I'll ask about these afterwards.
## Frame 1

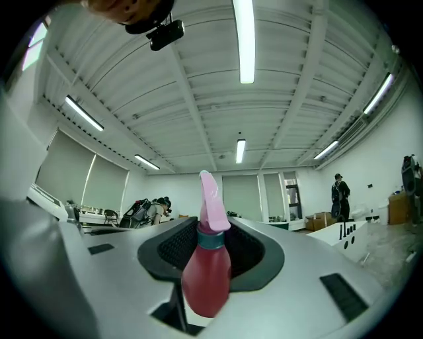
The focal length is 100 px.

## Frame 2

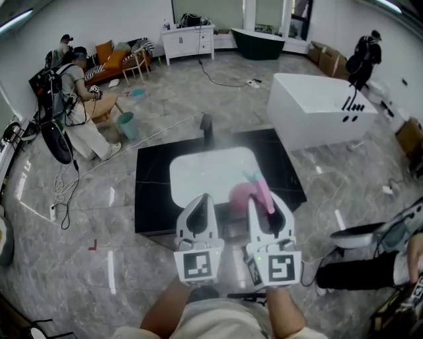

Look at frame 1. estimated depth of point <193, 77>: 4 ft.
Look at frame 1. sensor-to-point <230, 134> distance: 8 ft.
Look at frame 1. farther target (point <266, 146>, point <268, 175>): Point <268, 175>.
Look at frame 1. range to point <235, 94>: 5 ft.
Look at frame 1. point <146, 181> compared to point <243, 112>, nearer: Point <243, 112>.
